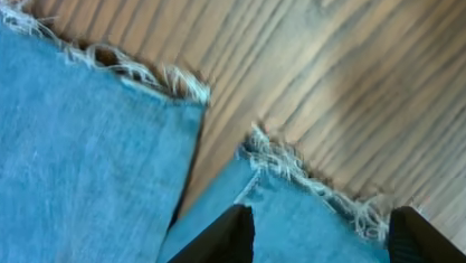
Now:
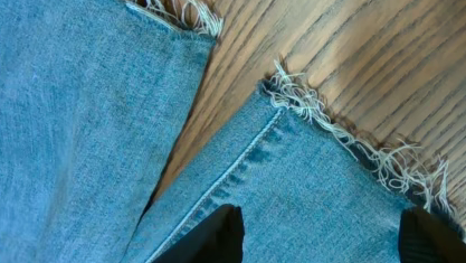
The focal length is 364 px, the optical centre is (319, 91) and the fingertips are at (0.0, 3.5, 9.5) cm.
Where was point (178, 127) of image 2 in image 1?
[175, 195]
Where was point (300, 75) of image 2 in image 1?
[277, 134]
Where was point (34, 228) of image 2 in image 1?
out of view
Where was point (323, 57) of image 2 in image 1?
[298, 117]
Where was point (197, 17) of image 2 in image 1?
[186, 87]
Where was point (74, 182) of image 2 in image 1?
[78, 254]
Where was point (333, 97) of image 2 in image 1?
[309, 153]
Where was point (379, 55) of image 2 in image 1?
[349, 113]
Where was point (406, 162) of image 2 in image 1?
[381, 210]
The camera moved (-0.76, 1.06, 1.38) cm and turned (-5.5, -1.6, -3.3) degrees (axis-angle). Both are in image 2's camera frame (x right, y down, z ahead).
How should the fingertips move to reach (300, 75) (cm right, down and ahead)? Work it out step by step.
Match in image 1: (277, 134)
Lens distortion: small
Corrected for the turn = (277, 134) rotated by (5.5, 1.6, 3.3) degrees = (286, 97)
Parallax in y = 97 - 75 = 22 px
Pixels from centre = 97 - 91 = 6 px
Depth = (focal length * move down - pixels from centre * move ahead) / parallax = (364 * 1.06 - 6 * 1.38) / 22 = (385.84 - 8.28) / 22 = 377.56 / 22 = 17.2 cm
Right of the camera = (x - centre x) * depth / focal length = (300 - 319) * 17.2 / 364 = -0.9 cm
Down from the camera = (y - centre y) * depth / focal length = (75 - 91) * 17.2 / 364 = -0.8 cm
Offset = (right, down, depth) - fingertips = (-0.9, -0.8, 17.2) - (0.0, 3.5, 9.5) = (-0.9, -4.3, 7.7) cm
Between the fingers? no
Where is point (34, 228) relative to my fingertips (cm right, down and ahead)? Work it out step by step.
Match in image 1: out of view, so can't triangulate
Depth ≈ 24.6 cm
Right of the camera ≈ -19.6 cm
Down from the camera ≈ 9.4 cm
Offset = (right, down, depth) - fingertips = (-19.6, 9.4, 24.6) - (0.0, 3.5, 9.5) = (-19.6, 5.9, 15.1) cm
Between the fingers? no
